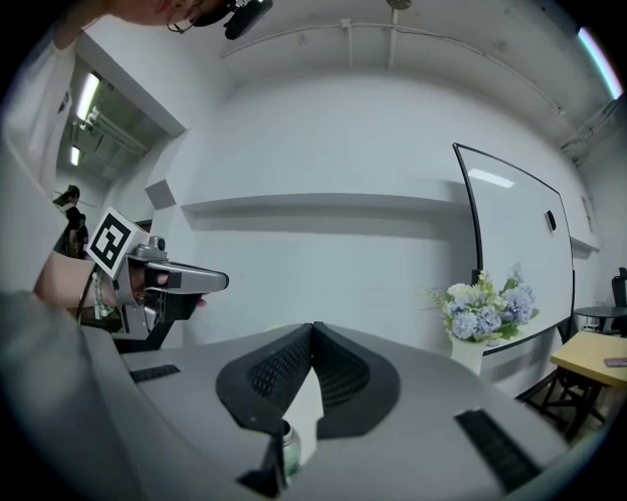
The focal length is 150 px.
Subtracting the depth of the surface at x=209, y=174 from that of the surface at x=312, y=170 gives -0.164 m.
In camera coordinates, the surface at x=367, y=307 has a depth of 0.748 m.
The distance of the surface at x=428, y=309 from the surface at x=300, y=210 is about 0.939 m.
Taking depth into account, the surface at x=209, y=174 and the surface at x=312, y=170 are 0.795 m apart.
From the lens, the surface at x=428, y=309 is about 0.683 m away.
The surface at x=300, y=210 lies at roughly 0.906 m from the camera.
